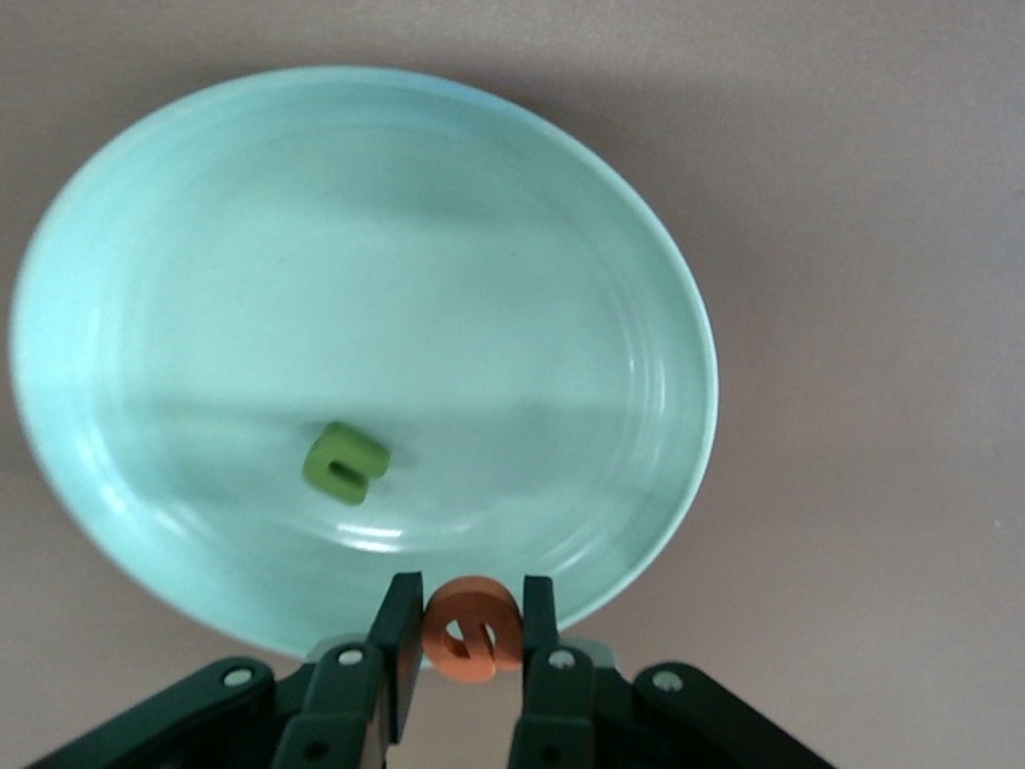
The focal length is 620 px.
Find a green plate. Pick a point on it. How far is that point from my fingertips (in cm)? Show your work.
Where the fingertips would meet: at (475, 612), depth ≈ 16.4 cm
Green plate: at (192, 241), depth ≈ 17.2 cm
Ahead = object depth - fingertip depth = 17.2 - 16.4 = 0.8 cm
Right of the fingertips ≈ -8.0 cm
Down from the fingertips ≈ -10.1 cm
Distance = √(ahead² + right² + down²) = √(0.8² + (-8.0)² + (-10.1)²) = 12.9 cm
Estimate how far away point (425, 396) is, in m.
0.20
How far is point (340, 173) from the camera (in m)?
0.17
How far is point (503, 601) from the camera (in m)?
0.14
